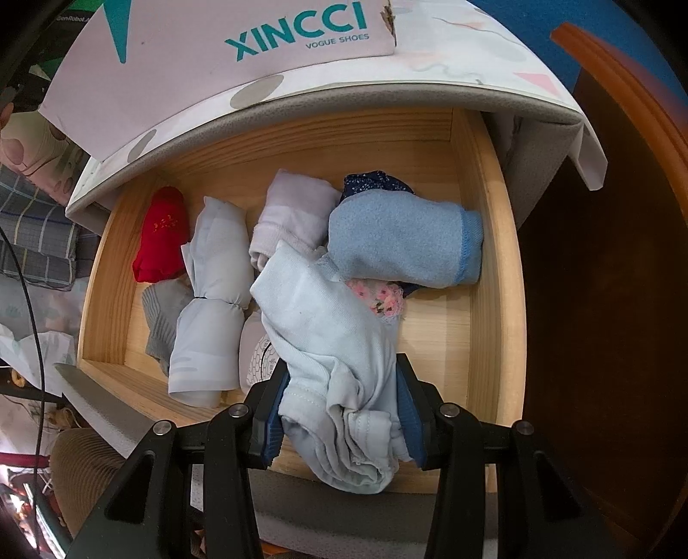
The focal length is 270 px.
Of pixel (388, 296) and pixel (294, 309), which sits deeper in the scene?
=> pixel (388, 296)
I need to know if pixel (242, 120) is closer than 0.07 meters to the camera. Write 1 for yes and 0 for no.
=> 0
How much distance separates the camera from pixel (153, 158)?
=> 0.126 meters
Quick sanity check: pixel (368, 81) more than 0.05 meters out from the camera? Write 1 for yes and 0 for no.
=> 1
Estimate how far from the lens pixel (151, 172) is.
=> 0.279 meters
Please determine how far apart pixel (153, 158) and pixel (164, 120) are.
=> 0.039 meters
